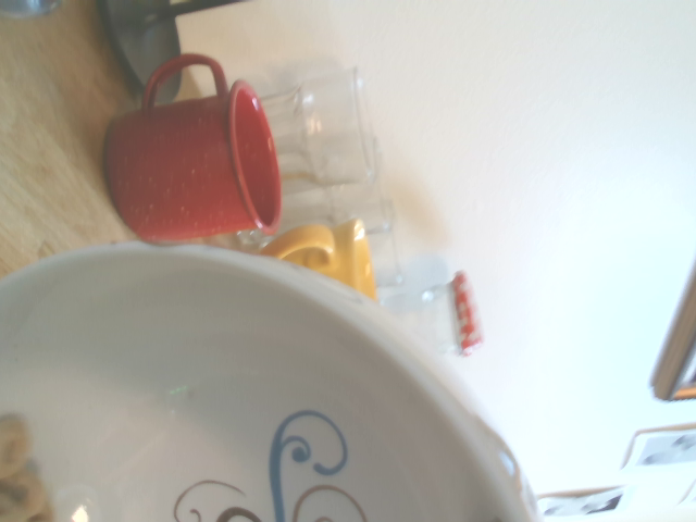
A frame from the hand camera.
Along the camera's viewing axis, the spot at (x=360, y=120) is 52 cm out.
Measured point to point, the spot at (x=444, y=109) and the spot at (x=189, y=90) are 24 cm apart.
The spot at (x=444, y=109) is at a depth of 63 cm.
Relative to the camera, the spot at (x=674, y=412) sits at a depth of 103 cm.
The straight-line distance between the spot at (x=360, y=120) and the spot at (x=452, y=243) is 27 cm.
Between the spot at (x=189, y=90) and the spot at (x=452, y=243), the one that comes first in depth is the spot at (x=189, y=90).
The estimated depth of the spot at (x=228, y=60) from the camera is 58 cm.
In this image, the depth of the spot at (x=471, y=183) is roughly 70 cm.
